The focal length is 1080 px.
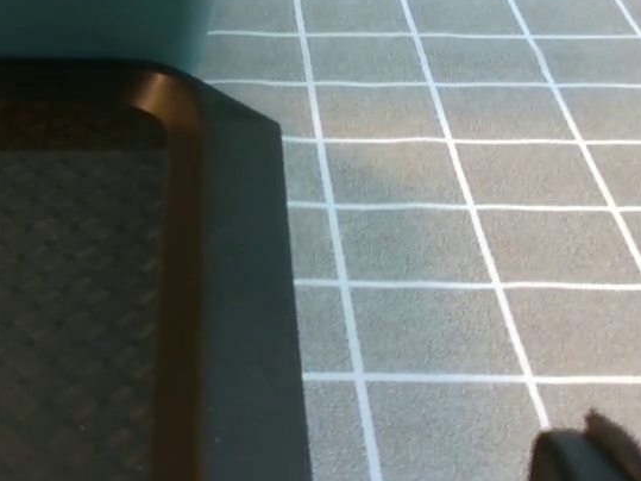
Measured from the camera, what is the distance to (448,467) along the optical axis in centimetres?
31.1

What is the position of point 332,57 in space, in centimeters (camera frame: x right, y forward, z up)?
(0.5, 47.6, 8.1)

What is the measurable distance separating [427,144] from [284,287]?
0.470ft

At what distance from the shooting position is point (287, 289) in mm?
309

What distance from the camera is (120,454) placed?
29.2 centimetres

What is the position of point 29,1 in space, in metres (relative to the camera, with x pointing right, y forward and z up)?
(-0.112, 0.407, 0.092)

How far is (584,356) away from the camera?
1.148 feet

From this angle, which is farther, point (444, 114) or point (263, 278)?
point (444, 114)

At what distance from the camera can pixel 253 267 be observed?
12.38 inches

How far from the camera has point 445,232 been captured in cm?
39.0

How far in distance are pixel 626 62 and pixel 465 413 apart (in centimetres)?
23.2

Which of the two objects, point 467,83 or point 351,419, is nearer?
point 351,419

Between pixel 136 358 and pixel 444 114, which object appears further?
pixel 444 114

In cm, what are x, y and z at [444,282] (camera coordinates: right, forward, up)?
(4.2, 37.0, -1.4)

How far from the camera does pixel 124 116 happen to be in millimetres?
416

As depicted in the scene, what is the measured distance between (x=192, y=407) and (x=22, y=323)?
8.0cm

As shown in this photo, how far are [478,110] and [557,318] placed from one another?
122 mm

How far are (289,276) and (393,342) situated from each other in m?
0.051

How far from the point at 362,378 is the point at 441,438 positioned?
1.22 inches

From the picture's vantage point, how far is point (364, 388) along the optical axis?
1.082 feet

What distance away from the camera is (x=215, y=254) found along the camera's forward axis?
1.039 ft
